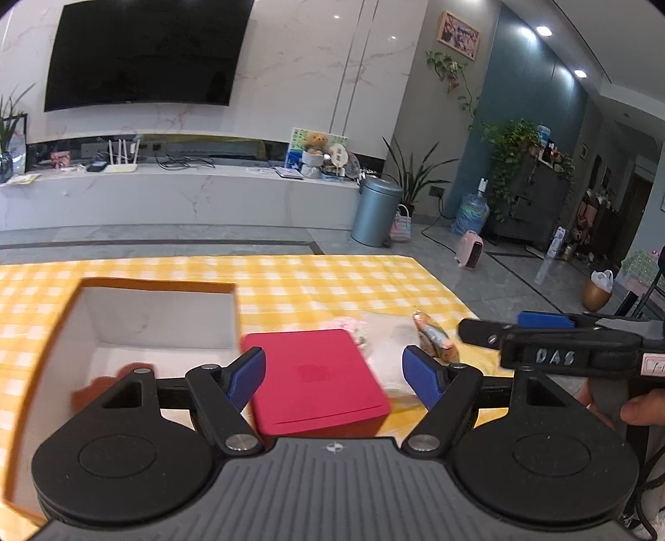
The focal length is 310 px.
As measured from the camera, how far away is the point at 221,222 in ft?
5.573

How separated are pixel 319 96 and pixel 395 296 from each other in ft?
5.300

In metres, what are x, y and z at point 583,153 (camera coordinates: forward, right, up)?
(2.930, 3.359, 1.674)

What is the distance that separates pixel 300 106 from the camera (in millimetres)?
1731

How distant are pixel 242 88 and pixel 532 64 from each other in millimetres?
2709

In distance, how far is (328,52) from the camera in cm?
157.4

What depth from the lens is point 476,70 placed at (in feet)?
6.421

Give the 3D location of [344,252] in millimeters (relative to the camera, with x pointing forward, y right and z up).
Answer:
(1757, 57, 140)

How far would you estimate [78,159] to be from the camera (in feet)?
4.286

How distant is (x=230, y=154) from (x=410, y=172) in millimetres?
1248

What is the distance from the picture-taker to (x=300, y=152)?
1.873 m

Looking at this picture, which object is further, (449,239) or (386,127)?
(449,239)

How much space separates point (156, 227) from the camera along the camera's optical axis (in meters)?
1.519

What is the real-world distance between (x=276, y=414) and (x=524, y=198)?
3.071 meters

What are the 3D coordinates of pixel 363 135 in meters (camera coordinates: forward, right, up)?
(1.995, 0.202, 0.981)

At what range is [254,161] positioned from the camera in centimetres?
183.7

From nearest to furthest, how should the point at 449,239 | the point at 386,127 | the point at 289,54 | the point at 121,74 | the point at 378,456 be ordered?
the point at 378,456
the point at 121,74
the point at 289,54
the point at 386,127
the point at 449,239

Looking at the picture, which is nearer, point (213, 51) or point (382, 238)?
point (213, 51)

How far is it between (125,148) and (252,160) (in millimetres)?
818

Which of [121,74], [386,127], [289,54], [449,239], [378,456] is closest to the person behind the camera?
[378,456]

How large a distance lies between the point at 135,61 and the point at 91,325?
163.7cm

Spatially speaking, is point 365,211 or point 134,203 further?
point 365,211

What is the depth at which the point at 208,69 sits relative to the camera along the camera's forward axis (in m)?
1.315
